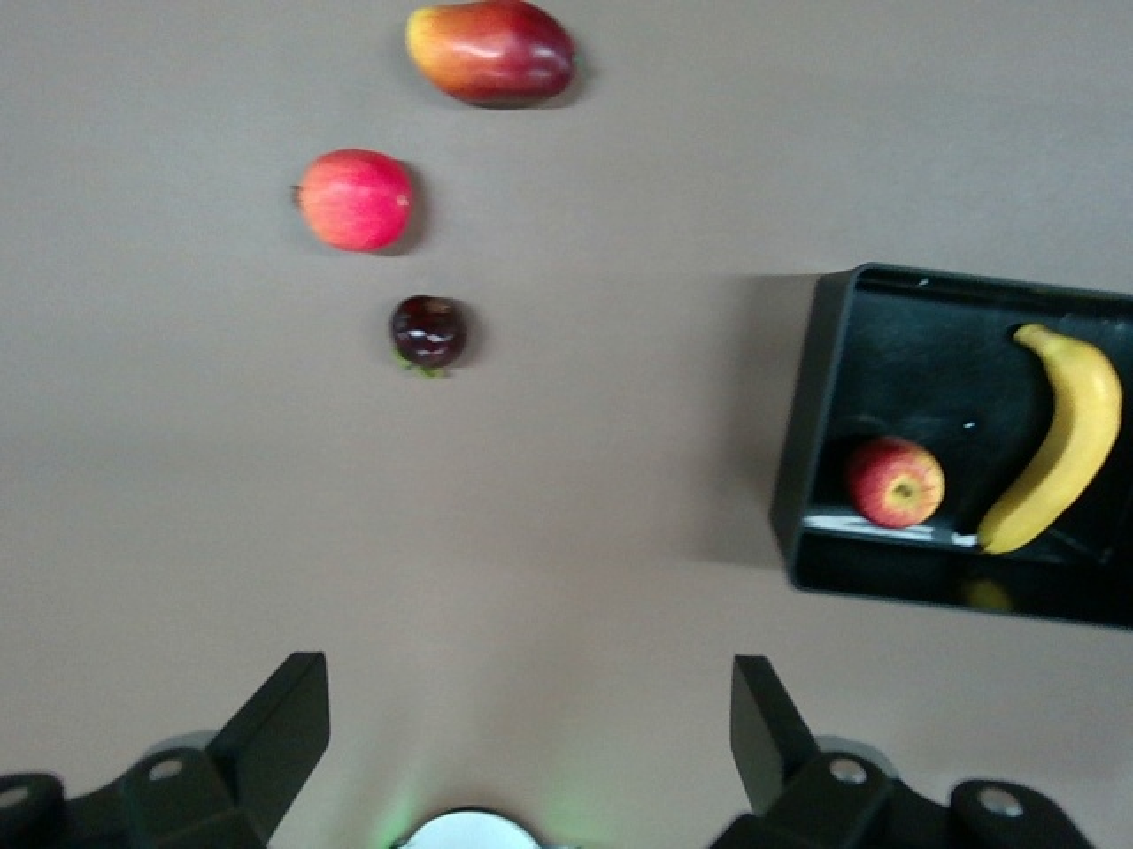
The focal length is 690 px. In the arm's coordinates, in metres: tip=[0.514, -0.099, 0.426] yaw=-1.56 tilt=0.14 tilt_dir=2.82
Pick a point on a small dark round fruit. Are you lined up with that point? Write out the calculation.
Small dark round fruit: pixel (427, 322)
Where the gripper would land: (582, 395)
Error right in the image ≈ -0.116 m
Error up in the image ≈ 0.067 m
Image right, in the arm's axes = (cos(yaw), sin(yaw)) = (cos(-1.56), sin(-1.56)) = (0.011, -1.000)
Image up, in the arm's axes = (-sin(yaw), cos(yaw)) = (1.000, 0.011)
Move = error right × image right + error up × image up = -0.116 × (0.011, -1.000) + 0.067 × (1.000, 0.011) = (0.066, 0.117) m
Target = tip + move = (0.514, -0.099) + (0.066, 0.117) = (0.580, 0.018) m
Length of the move = √(0.066² + 0.117²) = 0.134 m
Lined up (within 0.02 m)? 0.134 ≥ 0.02, so no
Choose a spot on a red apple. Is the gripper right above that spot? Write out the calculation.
Red apple: pixel (894, 478)
Where the gripper would land: (582, 395)
Error right in the image ≈ 0.240 m
Error up in the image ≈ -0.056 m
Image right, in the arm's axes = (cos(yaw), sin(yaw)) = (cos(-1.56), sin(-1.56)) = (0.011, -1.000)
Image up, in the arm's axes = (-sin(yaw), cos(yaw)) = (1.000, 0.011)
Move = error right × image right + error up × image up = 0.240 × (0.011, -1.000) + (-0.056) × (1.000, 0.011) = (-0.053, -0.241) m
Target = tip + move = (0.514, -0.099) + (-0.053, -0.241) = (0.461, -0.340) m
Length of the move = √((-0.053)² + (-0.241)²) = 0.247 m
Lined up (within 0.02 m)? 0.247 ≥ 0.02, so no
